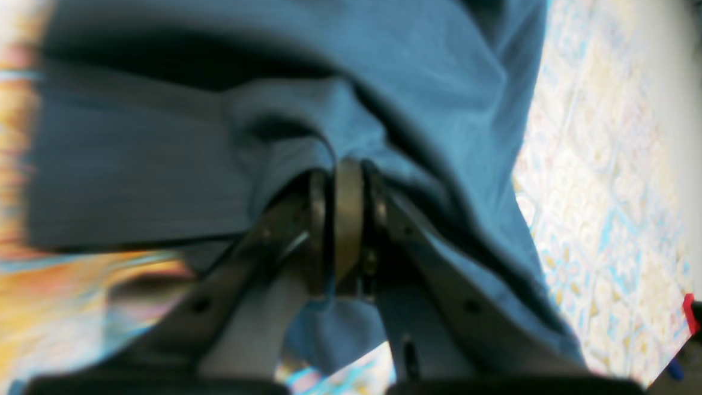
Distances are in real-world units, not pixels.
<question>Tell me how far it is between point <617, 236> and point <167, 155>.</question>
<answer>Approximately 475 mm.</answer>
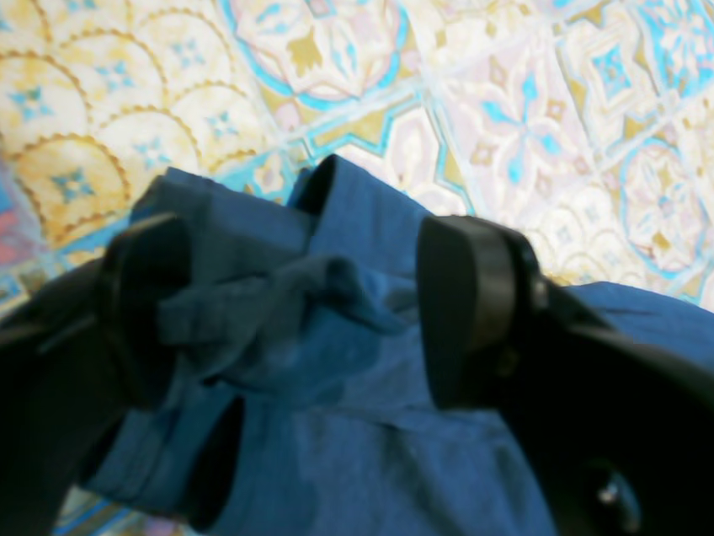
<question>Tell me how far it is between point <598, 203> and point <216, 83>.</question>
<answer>Approximately 219 mm.</answer>
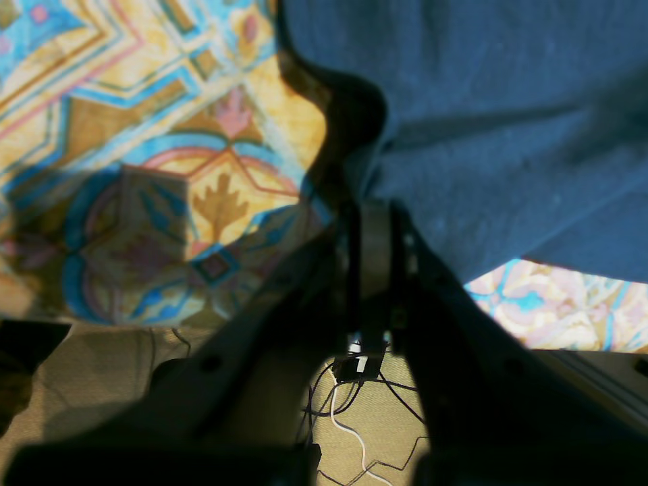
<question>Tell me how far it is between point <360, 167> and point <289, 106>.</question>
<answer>Approximately 31 mm.</answer>
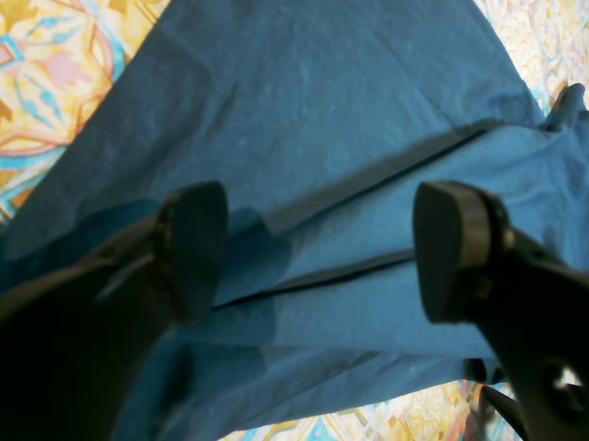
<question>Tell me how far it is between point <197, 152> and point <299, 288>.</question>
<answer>Approximately 95 mm.</answer>
